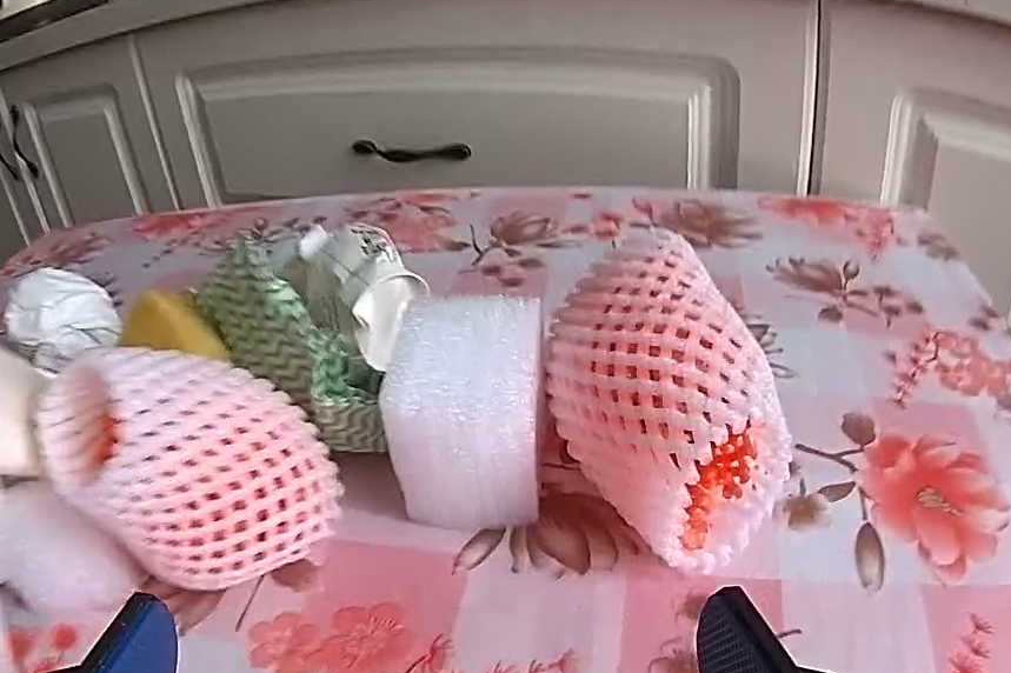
If a tool sweeps the green-patterned wrapper at x=293, y=330 rightward in the camera image, does the green-patterned wrapper at x=293, y=330 get closer to the upright foam block at x=464, y=412?
Answer:
yes
If this photo were rotated 90 degrees counterclockwise, would the green-patterned wrapper at x=293, y=330 end up below or above the upright foam block at x=464, y=412?
Answer:
below
After mirroring the image top-to-bottom, which would appear higher, the upright foam block at x=464, y=412 or the crushed white cup at x=364, y=282?
Answer:
the upright foam block
